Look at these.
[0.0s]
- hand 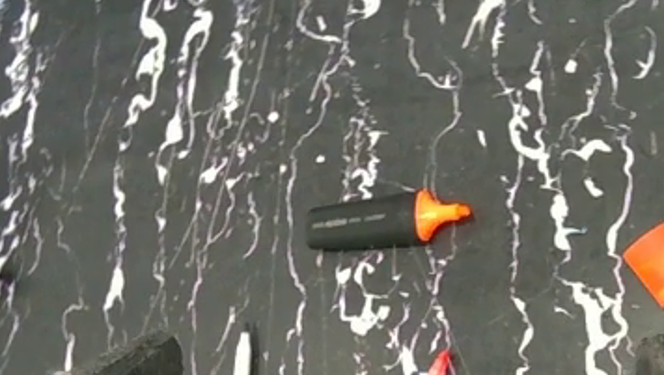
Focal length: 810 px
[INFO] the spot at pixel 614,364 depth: 0.359 m.
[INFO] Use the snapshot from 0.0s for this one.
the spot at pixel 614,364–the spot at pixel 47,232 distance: 0.409 m.
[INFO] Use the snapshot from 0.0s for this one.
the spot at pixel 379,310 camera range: 0.436 m.
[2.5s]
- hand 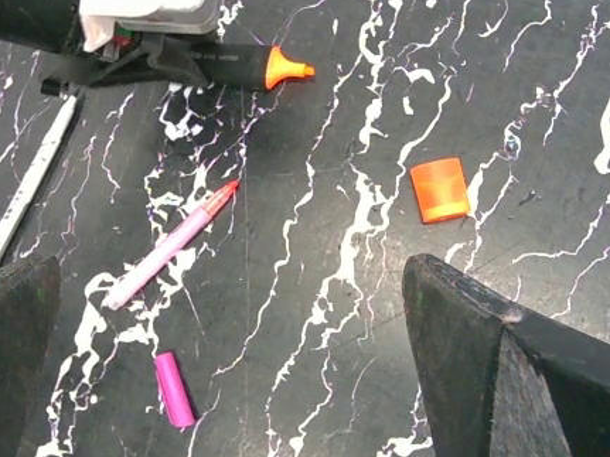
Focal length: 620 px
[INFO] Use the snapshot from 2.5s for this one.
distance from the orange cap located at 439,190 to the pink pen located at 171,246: 0.156 m.
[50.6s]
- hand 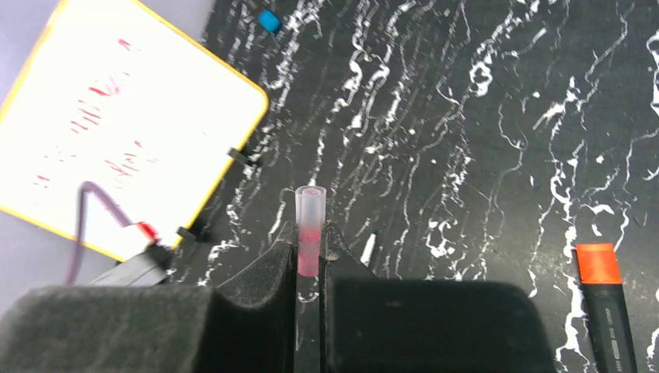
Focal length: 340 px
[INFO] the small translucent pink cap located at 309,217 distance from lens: 0.143 m.
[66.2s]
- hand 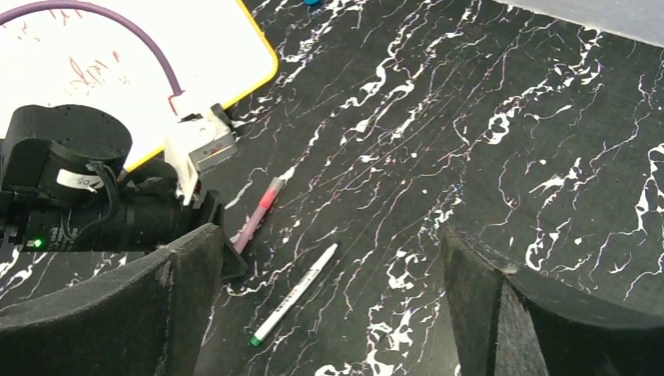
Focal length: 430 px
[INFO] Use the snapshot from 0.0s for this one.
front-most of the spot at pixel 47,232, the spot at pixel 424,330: The spot at pixel 424,330.
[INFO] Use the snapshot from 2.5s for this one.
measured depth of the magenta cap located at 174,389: 0.344 m.
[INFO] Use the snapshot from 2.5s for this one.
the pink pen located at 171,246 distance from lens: 0.360 m.
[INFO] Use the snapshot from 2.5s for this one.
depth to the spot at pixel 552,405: 0.079 m.
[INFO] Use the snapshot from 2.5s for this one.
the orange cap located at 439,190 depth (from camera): 0.337 m.
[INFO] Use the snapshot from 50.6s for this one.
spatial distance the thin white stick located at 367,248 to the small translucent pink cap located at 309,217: 0.270 m.
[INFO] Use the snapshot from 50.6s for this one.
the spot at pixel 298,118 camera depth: 0.510 m.
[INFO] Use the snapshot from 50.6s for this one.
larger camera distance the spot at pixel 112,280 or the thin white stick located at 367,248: The thin white stick located at 367,248.
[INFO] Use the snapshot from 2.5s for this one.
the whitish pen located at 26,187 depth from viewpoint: 0.382 m.
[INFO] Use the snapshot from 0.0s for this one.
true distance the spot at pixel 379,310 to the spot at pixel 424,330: 0.030 m.
